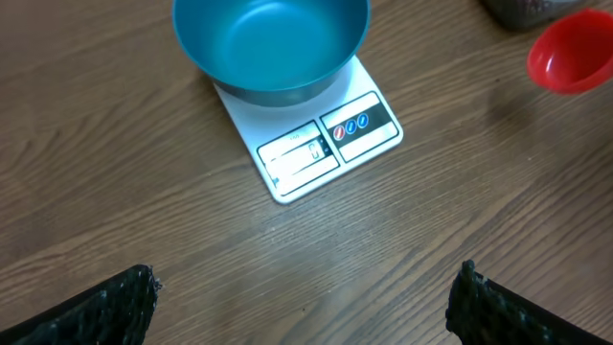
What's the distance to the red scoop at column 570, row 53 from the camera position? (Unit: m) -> Approximately 0.267 m.
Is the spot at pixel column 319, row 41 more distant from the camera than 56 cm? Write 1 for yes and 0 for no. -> 0
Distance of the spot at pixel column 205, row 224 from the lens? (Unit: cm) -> Approximately 31.1 cm.
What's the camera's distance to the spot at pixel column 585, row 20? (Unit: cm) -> Approximately 25.3 cm.
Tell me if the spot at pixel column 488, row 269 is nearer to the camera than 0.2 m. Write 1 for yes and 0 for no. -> 0
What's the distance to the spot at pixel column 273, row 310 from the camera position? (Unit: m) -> Approximately 0.290 m.
